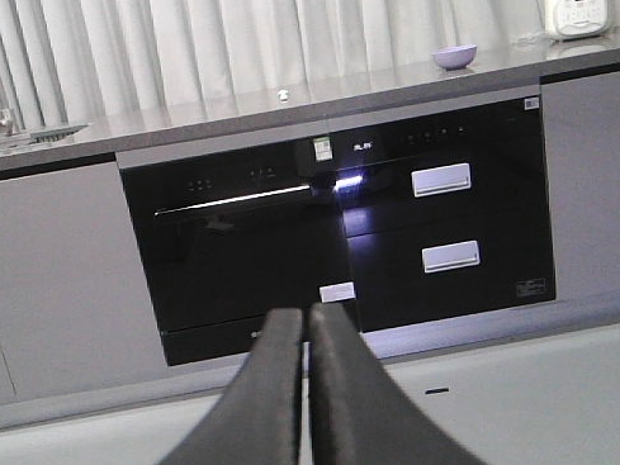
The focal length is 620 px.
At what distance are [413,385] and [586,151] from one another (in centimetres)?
80.7

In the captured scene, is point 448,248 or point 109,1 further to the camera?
point 109,1

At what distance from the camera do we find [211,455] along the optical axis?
0.239 ft

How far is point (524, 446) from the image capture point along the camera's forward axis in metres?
1.489

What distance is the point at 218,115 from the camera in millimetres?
1754

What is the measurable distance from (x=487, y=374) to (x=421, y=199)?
51.6cm

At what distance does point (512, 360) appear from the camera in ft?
5.991

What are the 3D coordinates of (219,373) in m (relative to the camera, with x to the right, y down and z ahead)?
(-0.269, 0.420, 1.914)

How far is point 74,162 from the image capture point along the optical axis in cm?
169.1

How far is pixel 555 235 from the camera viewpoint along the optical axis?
1.825 m

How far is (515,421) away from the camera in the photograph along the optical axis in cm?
157.8

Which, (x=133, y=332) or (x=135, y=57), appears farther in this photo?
(x=135, y=57)

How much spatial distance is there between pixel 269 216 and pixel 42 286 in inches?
26.40

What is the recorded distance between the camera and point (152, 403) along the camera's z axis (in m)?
1.922

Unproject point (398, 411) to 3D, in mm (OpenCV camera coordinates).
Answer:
(11, 23, 83)

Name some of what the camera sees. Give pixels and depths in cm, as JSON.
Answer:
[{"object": "grey countertop", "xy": [228, 115], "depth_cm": 172.0}, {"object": "faucet", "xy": [3, 119], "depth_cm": 209.5}, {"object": "lavender bowl", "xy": [457, 56], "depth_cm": 177.0}]

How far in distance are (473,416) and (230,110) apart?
1.051 meters

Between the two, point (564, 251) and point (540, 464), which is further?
point (564, 251)
